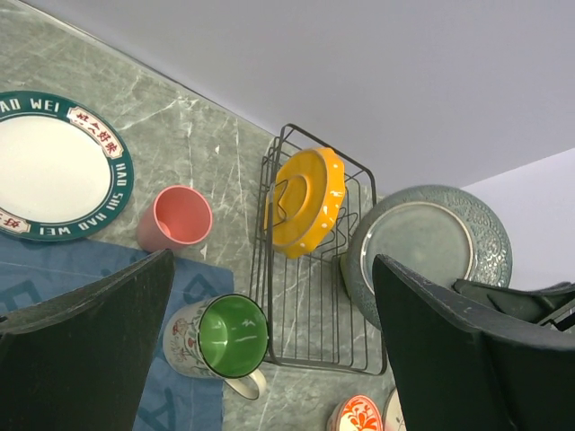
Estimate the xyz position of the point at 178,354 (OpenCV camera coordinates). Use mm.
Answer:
(-136, 173, 442)

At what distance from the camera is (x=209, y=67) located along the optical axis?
615mm

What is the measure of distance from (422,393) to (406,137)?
0.745 metres

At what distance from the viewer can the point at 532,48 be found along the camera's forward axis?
21.56 inches

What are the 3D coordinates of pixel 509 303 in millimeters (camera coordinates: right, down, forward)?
(241, 93, 376)

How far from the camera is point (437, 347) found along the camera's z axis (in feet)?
0.277

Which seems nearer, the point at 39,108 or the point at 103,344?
the point at 103,344

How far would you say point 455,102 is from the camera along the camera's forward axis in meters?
0.661

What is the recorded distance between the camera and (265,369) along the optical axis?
1.875ft

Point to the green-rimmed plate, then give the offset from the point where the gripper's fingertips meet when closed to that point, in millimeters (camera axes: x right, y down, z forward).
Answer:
(53,171), offset (-296, -78, 302)

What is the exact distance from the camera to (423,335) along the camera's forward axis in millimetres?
92

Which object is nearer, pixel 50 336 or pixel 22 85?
pixel 50 336

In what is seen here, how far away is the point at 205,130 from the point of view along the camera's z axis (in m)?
0.642

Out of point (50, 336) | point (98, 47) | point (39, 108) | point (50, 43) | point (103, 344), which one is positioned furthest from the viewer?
point (98, 47)

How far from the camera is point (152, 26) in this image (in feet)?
1.780

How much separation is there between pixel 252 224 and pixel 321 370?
0.297 m

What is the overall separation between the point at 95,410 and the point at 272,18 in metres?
0.554

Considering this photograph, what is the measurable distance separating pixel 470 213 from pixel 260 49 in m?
0.407
